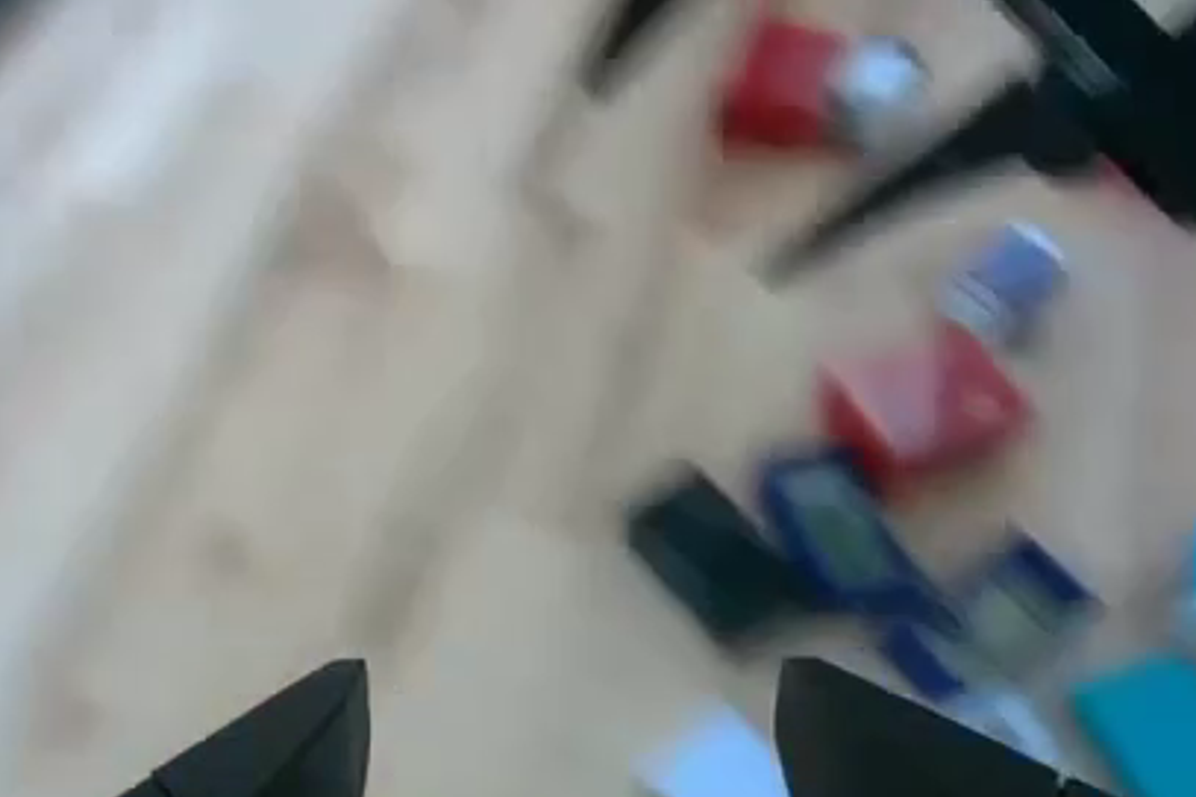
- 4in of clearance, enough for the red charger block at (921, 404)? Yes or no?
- Yes
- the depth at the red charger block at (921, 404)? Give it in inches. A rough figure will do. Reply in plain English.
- 13in.
